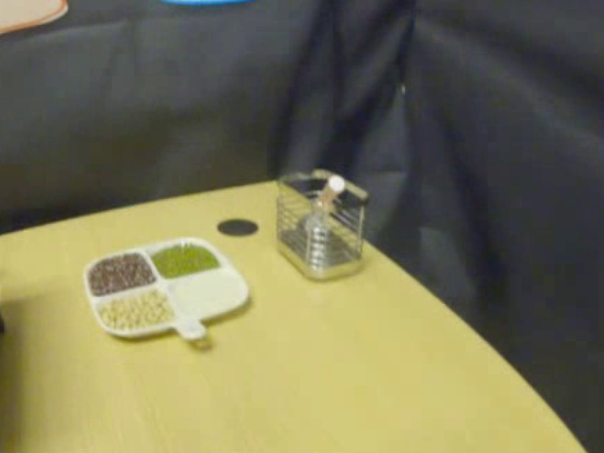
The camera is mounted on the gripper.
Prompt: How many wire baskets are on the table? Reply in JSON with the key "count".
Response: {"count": 1}

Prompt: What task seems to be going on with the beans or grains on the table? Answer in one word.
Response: Sorting

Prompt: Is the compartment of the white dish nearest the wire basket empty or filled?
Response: It is empty

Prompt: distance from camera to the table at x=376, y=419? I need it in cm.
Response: It's 31.2 cm away.

